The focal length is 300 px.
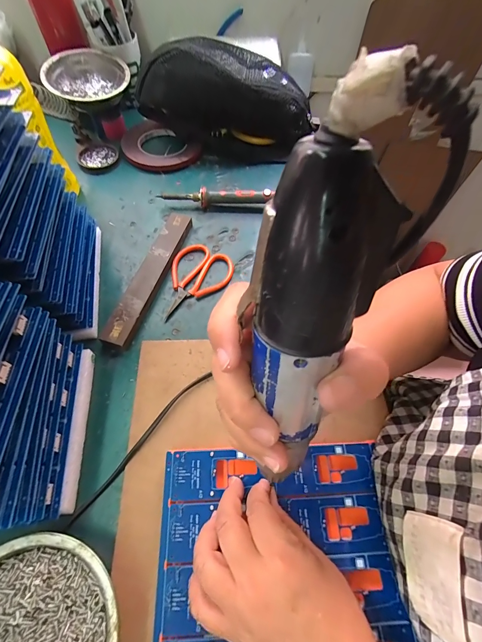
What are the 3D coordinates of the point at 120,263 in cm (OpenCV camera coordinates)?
(-15.9, -7.7, 40.2)

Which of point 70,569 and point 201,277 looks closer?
point 70,569

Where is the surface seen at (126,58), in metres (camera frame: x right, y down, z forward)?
(-0.187, -0.431, 0.497)

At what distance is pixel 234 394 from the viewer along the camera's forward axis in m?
0.14

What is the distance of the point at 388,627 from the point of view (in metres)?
0.22

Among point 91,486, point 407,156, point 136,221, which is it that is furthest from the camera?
point 407,156

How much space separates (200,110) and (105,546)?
1.901ft

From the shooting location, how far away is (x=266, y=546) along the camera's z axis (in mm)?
195

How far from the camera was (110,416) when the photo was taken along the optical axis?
308mm

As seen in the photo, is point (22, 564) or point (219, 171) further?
point (219, 171)

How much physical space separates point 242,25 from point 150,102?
22.8 centimetres

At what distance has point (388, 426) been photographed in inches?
11.23

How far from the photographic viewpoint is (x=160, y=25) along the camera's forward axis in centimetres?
53.9

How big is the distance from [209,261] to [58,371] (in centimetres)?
21.6

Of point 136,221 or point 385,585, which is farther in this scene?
point 136,221

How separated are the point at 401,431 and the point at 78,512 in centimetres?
29.9

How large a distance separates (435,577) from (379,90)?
0.24 meters

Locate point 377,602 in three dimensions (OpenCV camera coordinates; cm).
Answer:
(10.1, 20.9, 22.5)

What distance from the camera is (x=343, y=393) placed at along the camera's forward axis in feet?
0.40

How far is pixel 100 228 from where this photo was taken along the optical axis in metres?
0.43

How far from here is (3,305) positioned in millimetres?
219

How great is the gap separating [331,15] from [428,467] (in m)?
0.65

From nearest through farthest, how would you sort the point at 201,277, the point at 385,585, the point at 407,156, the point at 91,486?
1. the point at 385,585
2. the point at 91,486
3. the point at 201,277
4. the point at 407,156
